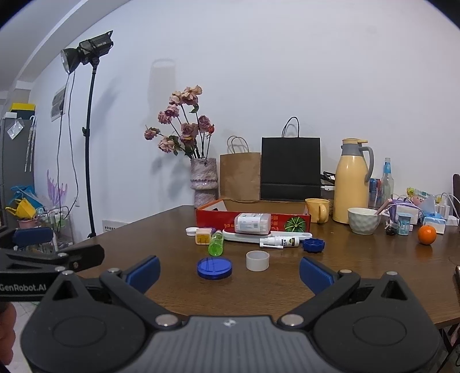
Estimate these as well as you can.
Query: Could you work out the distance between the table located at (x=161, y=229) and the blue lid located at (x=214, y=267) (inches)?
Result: 13.7in
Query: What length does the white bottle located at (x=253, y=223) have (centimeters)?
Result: Roughly 8.8cm.
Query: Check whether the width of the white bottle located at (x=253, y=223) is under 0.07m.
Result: yes
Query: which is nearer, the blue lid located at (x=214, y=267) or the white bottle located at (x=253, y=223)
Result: The blue lid is closer to the camera.
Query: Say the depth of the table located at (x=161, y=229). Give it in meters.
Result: Approximately 0.663m.
